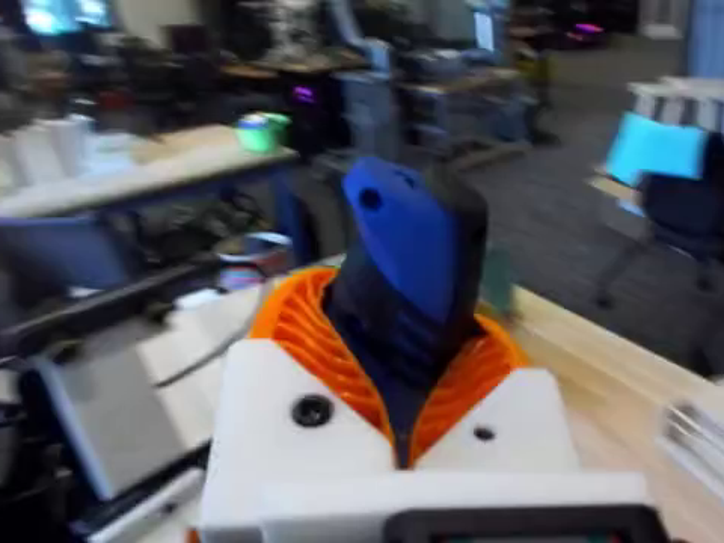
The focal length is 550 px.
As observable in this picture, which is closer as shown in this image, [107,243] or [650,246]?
[107,243]

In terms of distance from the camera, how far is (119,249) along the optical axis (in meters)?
1.37

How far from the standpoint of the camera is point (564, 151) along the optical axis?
4.91 metres

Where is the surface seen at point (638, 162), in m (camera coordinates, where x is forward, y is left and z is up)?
(1.966, -1.018, 0.403)

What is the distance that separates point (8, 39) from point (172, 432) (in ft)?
17.98

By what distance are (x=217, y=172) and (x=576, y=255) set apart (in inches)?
79.76

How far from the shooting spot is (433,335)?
16.9 cm

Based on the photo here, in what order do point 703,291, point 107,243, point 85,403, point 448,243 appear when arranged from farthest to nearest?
point 703,291 > point 107,243 > point 85,403 > point 448,243

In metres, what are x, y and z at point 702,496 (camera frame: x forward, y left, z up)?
(0.540, -0.343, -0.228)

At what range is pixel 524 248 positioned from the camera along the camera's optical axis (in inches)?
127.24

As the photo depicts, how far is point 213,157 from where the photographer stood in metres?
2.25

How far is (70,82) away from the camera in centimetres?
474.4

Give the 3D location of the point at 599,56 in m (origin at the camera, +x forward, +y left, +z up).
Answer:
(6.548, -2.905, 2.633)

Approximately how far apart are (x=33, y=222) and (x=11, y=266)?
268 mm

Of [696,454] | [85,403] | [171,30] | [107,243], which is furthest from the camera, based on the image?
[171,30]

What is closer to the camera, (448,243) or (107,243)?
(448,243)

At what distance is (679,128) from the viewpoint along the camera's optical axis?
5.922ft

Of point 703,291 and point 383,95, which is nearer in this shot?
point 703,291

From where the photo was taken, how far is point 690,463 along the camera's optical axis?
569 millimetres

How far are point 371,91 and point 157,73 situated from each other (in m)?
1.96

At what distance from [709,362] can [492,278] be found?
69.07 inches

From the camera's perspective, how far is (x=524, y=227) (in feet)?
11.57

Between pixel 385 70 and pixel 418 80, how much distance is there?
0.38 metres
